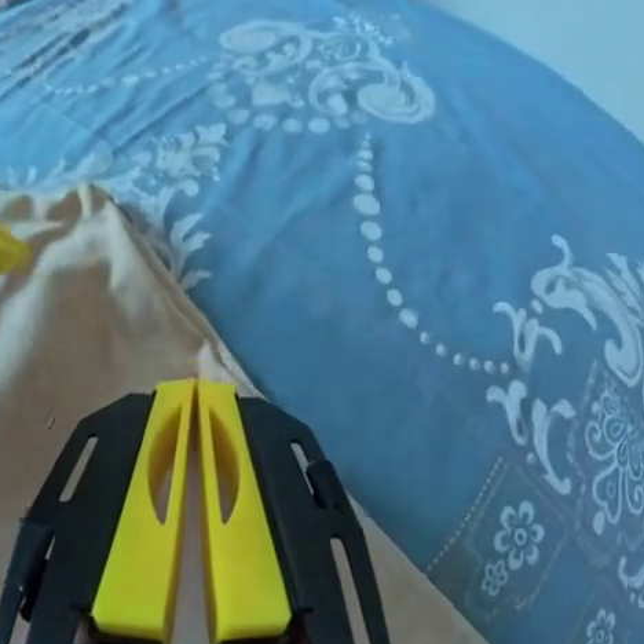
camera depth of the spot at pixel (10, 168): 33.9 centimeters.
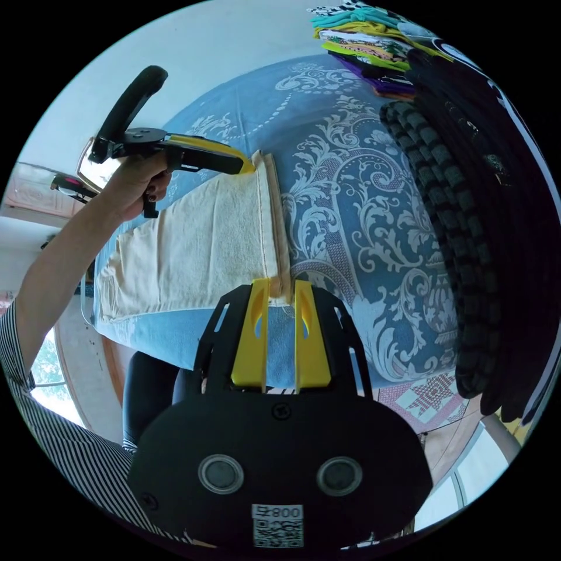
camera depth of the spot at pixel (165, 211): 41.6 centimeters.
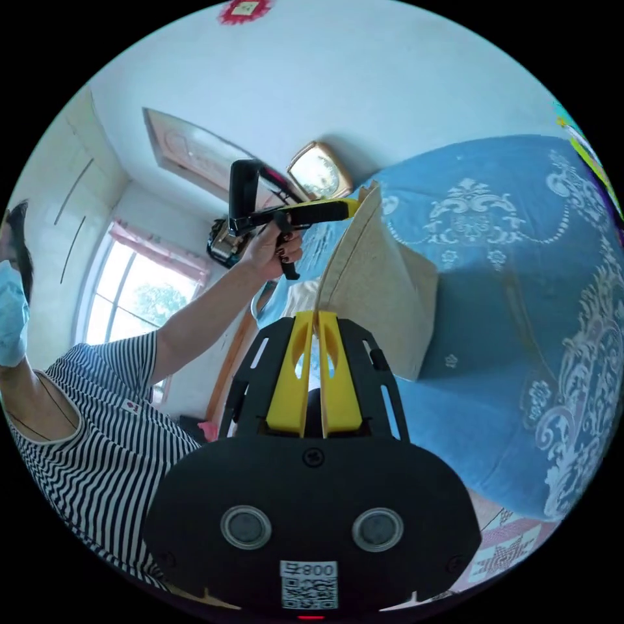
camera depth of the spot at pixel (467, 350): 34.1 centimeters.
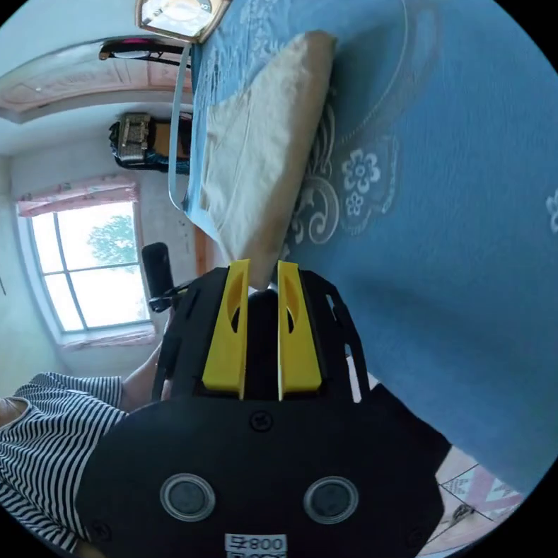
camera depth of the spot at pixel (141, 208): 300.0 centimeters.
